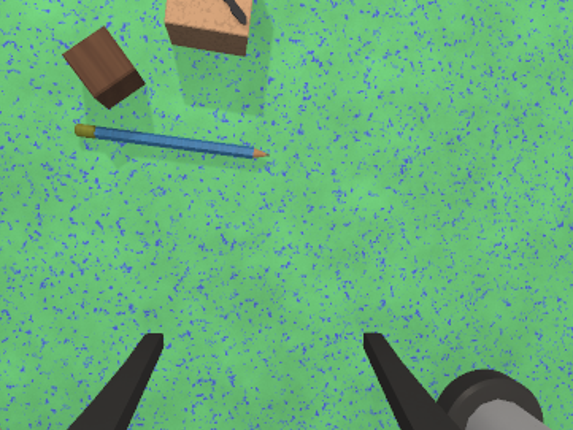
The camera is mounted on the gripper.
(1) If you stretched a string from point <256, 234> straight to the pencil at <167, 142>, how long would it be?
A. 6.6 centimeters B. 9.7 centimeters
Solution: B
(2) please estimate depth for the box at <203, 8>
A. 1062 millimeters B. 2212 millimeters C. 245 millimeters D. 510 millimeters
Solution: C
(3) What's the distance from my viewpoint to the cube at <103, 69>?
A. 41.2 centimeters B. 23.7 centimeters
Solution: B
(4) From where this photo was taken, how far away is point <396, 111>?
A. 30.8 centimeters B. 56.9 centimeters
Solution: A
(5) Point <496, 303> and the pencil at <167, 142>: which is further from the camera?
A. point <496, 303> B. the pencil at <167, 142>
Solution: A
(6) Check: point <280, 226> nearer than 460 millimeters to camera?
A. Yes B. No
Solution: A
